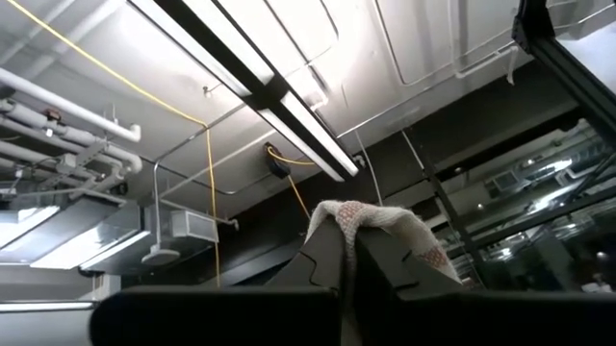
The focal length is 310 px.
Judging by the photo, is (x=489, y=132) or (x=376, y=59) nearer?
(x=376, y=59)

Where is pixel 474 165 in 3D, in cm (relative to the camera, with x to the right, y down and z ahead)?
(175.2, -11.2, 330.9)

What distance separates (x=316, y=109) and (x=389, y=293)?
2.78 metres

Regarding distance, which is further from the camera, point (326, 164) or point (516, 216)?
point (516, 216)

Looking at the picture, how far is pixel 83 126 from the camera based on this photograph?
6.593ft

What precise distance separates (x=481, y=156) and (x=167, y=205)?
3239 millimetres

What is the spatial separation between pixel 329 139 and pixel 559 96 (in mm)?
2582

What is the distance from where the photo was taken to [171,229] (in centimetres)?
310.9

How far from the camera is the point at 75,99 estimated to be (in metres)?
1.96

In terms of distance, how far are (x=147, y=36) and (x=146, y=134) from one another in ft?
2.93

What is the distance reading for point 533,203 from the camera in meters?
3.08

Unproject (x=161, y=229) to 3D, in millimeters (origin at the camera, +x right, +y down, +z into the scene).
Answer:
(-1360, 482, 2818)

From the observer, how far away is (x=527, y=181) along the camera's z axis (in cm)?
316.2

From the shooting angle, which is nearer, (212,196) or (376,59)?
(376,59)

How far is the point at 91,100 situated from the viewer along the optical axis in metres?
2.01

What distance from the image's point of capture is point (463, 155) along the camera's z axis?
10.384 feet

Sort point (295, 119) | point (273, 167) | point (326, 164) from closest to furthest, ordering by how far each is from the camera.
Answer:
point (295, 119) < point (326, 164) < point (273, 167)

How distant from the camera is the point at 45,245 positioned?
260.0 cm

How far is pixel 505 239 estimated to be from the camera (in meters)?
3.10

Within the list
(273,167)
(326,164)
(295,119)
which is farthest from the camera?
(273,167)

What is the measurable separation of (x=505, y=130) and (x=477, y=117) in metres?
0.29

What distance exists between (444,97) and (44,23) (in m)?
3.17

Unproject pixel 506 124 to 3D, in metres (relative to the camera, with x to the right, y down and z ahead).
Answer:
(1.956, -0.518, 3.086)
